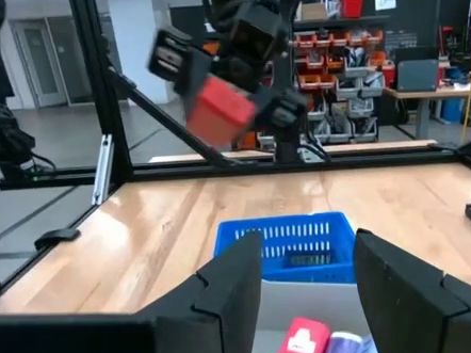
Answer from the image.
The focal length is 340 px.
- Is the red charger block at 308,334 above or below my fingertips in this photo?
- below
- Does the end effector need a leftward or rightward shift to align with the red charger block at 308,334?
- right
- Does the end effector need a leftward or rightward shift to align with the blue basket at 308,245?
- right
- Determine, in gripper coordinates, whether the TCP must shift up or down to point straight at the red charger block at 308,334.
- down
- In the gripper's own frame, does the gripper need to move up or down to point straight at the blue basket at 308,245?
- down
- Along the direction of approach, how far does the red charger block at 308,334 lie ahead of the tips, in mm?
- 120 millimetres
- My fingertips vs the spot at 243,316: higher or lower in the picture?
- higher
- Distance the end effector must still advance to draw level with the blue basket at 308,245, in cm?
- 27 centimetres
